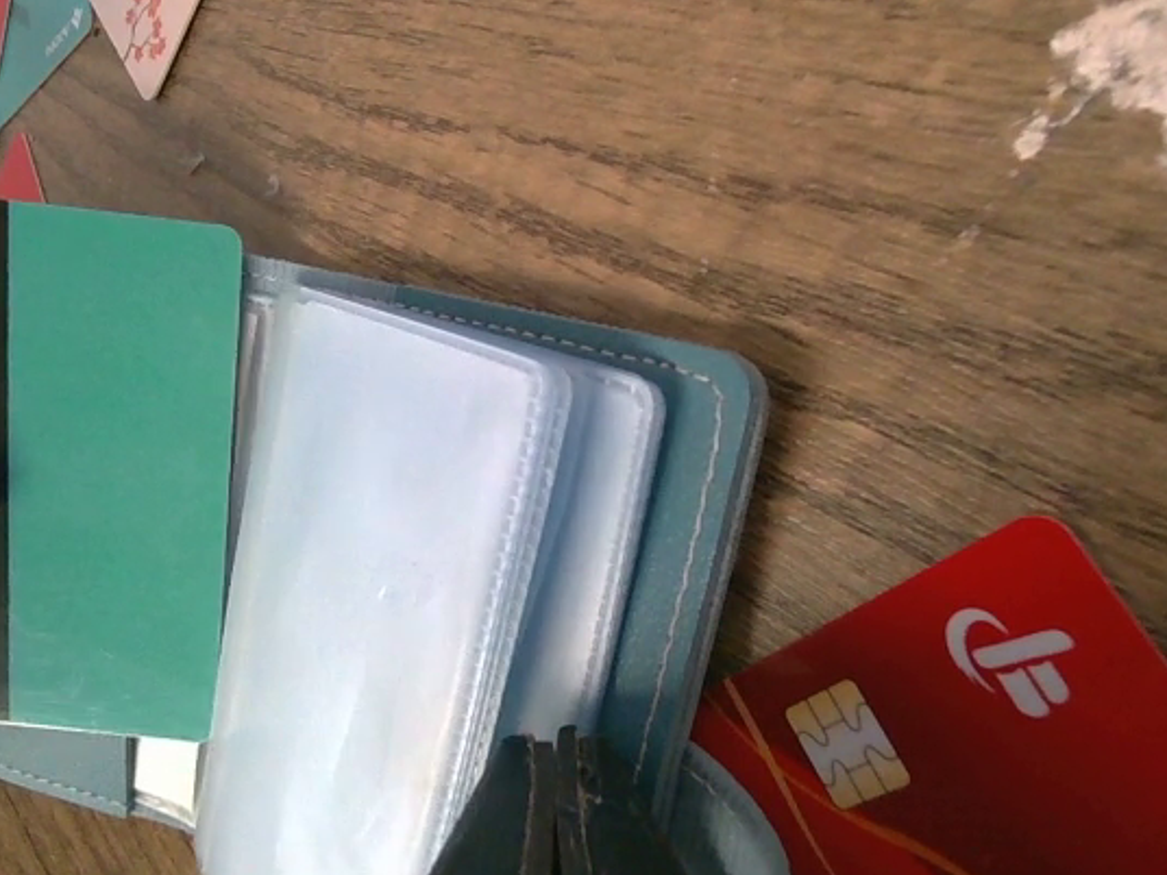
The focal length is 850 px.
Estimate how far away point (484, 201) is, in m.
0.113
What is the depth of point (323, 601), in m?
0.110
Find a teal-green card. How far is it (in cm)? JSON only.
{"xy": [68, 334], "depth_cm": 13.1}
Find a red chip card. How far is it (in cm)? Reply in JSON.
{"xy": [987, 773], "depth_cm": 7.5}
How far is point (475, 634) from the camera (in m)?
0.092
